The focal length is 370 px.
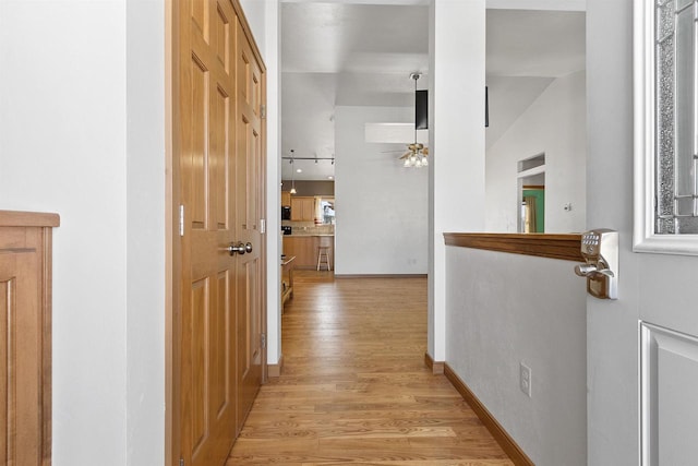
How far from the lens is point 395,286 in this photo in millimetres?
6230

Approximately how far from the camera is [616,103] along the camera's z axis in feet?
2.14

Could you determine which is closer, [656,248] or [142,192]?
[656,248]

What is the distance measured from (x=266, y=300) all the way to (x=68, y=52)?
1.87 meters

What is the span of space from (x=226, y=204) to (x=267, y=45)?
1.43m

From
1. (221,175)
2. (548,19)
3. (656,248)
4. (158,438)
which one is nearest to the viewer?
(656,248)

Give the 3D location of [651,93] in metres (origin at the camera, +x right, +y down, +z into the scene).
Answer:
(0.48, -0.22, 0.59)

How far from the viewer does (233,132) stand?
1.71 meters

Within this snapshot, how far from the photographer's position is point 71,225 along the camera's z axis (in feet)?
2.55

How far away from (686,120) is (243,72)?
1812 millimetres

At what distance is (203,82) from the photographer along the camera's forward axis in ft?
4.27

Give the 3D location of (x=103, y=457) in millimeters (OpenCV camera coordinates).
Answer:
(-533, 487, 805)

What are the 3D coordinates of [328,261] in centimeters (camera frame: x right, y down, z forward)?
(-48, 67, 876)

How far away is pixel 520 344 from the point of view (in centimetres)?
157

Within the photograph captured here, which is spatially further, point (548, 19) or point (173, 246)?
point (548, 19)

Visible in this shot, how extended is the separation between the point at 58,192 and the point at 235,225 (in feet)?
3.13

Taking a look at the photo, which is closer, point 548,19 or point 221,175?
point 221,175

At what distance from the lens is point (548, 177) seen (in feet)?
21.7

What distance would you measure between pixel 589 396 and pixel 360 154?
675 cm

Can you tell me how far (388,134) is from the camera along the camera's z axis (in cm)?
584

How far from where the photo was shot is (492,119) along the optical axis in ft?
24.8

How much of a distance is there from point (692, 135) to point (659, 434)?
456 mm

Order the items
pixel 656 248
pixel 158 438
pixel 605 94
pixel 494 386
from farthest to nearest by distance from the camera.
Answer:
pixel 494 386 → pixel 158 438 → pixel 605 94 → pixel 656 248
